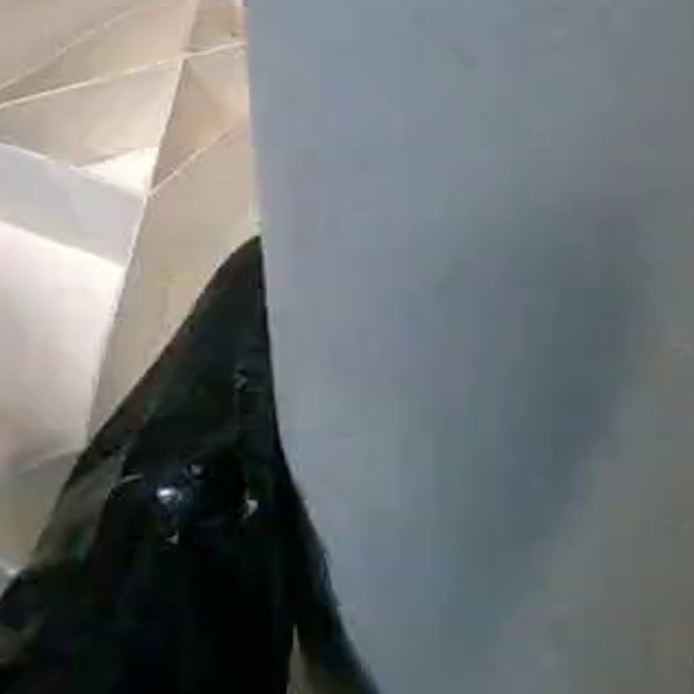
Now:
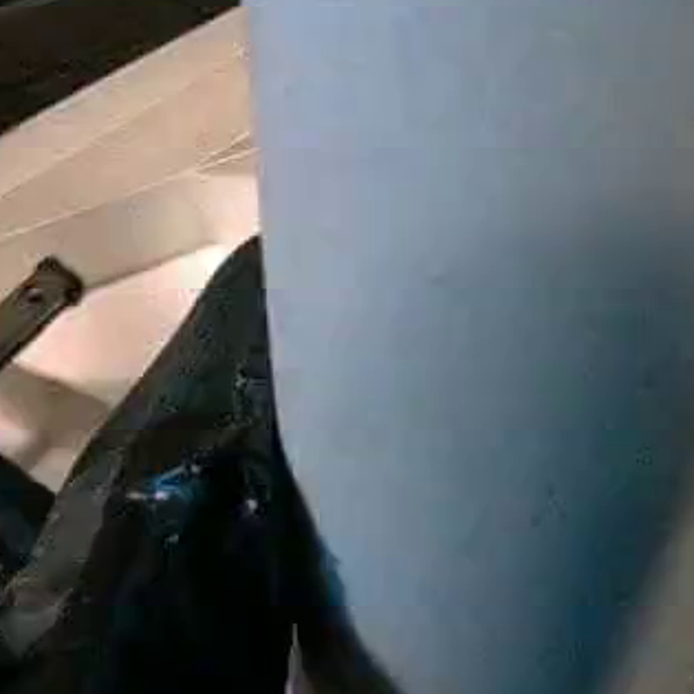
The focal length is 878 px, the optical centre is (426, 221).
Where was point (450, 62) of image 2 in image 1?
moved
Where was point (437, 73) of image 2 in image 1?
moved
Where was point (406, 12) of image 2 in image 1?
moved
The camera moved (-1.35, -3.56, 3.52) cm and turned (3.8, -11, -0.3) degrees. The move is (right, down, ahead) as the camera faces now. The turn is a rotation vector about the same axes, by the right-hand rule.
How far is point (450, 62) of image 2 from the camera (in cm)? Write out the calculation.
In image 1: it moved, so can't triangulate
Depth by eye ≈ 4.7 cm
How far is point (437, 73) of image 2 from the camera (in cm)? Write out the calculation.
In image 1: it moved, so can't triangulate
Depth by eye ≈ 4.7 cm
